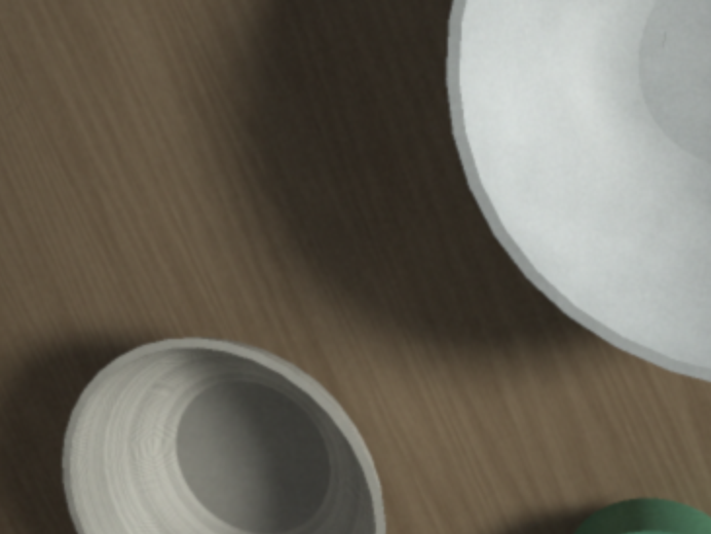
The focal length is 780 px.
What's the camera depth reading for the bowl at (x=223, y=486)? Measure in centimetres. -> 28.5 cm.
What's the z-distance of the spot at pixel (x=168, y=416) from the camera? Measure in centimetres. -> 28.0 cm.
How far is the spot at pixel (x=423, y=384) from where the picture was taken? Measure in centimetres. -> 26.0 cm.
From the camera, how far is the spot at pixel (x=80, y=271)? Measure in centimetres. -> 28.3 cm.
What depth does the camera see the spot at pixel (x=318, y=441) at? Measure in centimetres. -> 27.0 cm.
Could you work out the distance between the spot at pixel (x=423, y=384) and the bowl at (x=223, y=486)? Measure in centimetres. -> 8.7 cm.
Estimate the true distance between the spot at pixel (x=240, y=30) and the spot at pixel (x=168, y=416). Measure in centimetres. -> 13.8 cm.
